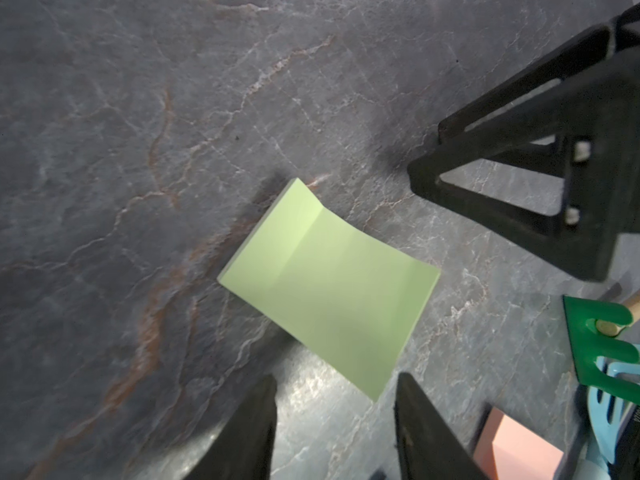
Question: Say the depth of the green rake at x=582, y=332. I need it in m. Tell me briefly.
Answer: Approximately 0.210 metres.

Question: Estimate the camera's range to pixel x=254, y=323. I need it in m. Tell me briefly.
Answer: Around 0.118 metres.

Question: camera distance: pixel x=71, y=251 less than pixel x=620, y=135?
Answer: no

Question: Tell me the distance from the camera to pixel x=441, y=438. I need it in m. Tell me briefly.
Answer: Maybe 0.066 metres.

Question: which of pixel x=542, y=285 and pixel x=401, y=412 does the camera see from farther away
Answer in a sentence.
Answer: That would be pixel x=542, y=285.

Question: Please report the distance between the lens and pixel x=188, y=302. I need it in m. Answer in a sentence.
Answer: Pixel x=188, y=302 sits about 0.108 metres away.

Question: Please determine how far apart pixel x=71, y=251 and the green rake at x=582, y=332 are. I need it in m. Tell me briefly.
Answer: Around 0.325 metres.

Question: Estimate how far pixel x=542, y=285 lies from pixel x=188, y=302 in the physical scene. I need it in m. Answer in a sentence.
Answer: My estimate is 0.247 metres.

